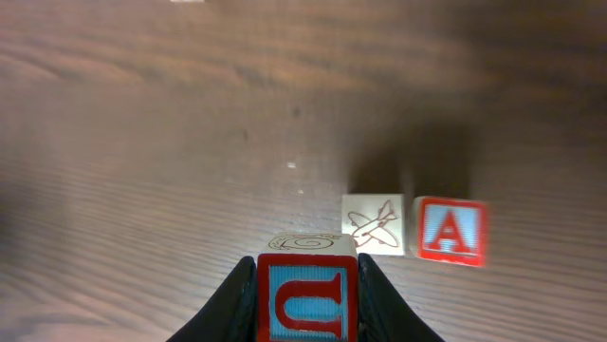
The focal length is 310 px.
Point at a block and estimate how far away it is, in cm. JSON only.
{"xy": [306, 261], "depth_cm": 7.9}
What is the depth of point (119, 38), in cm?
24.6
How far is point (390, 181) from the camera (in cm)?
18.3
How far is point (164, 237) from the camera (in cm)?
21.7
